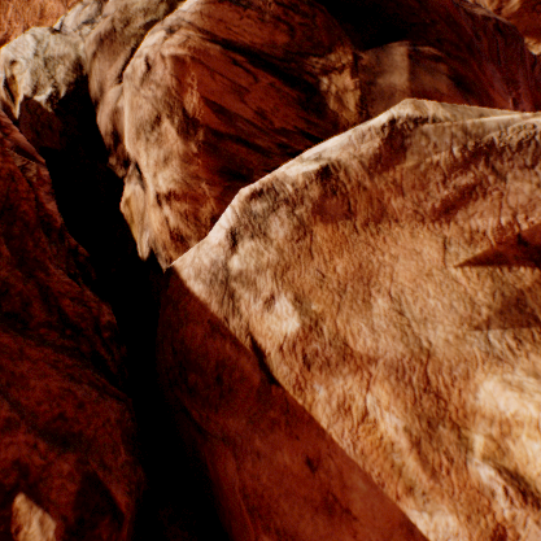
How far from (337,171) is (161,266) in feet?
13.2

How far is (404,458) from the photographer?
420cm

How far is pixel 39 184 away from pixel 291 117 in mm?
4701

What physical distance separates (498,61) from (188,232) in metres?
11.1

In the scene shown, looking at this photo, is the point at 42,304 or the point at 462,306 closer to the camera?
the point at 462,306

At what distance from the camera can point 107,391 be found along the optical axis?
4540mm

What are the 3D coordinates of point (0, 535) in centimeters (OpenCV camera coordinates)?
(-169, 163, 263)

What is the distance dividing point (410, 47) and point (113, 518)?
9620mm

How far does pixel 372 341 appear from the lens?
4378 mm

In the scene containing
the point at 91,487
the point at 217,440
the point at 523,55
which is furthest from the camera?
the point at 523,55

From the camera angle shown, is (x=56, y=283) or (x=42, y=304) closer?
(x=42, y=304)

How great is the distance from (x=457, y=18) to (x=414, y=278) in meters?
8.70

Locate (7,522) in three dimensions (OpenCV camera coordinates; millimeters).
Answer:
(-1682, 1582, 2684)

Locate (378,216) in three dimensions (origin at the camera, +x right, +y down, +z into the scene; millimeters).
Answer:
(1154, -620, 4645)

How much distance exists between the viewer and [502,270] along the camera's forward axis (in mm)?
4375

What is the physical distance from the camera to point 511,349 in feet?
13.8

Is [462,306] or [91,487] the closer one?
[91,487]

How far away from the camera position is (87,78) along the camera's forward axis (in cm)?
1038

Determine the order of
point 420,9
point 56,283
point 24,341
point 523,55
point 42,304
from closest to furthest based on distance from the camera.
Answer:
point 24,341 < point 42,304 < point 56,283 < point 420,9 < point 523,55

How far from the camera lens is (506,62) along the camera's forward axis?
12.4 metres

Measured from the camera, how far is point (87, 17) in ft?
45.9

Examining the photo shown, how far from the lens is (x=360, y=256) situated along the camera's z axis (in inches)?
183

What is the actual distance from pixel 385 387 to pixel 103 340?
3807mm
